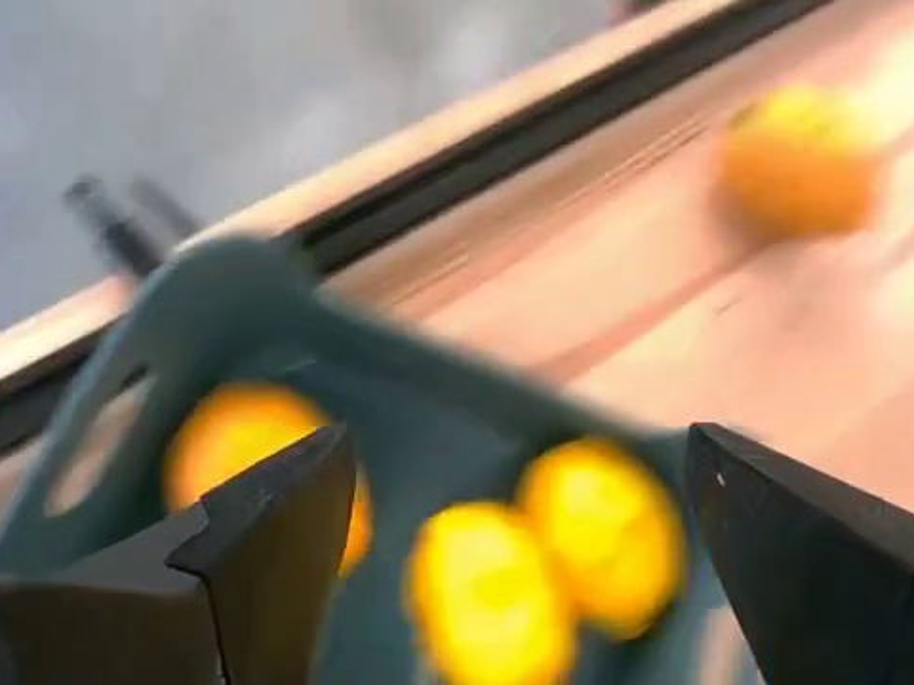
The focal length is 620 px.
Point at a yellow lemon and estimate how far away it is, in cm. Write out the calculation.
Position in the image: (800, 164)
Edge pixels: (798, 86), (798, 236)
Apparent size = 236 − 86 = 150 px
Actual size ≈ 6.5 cm
Distance = focal length × actual size / apparent size = 620 × 6.5 / 150 = 26.9 cm
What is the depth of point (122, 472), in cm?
19.0
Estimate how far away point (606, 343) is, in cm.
27.5
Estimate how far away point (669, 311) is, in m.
0.28
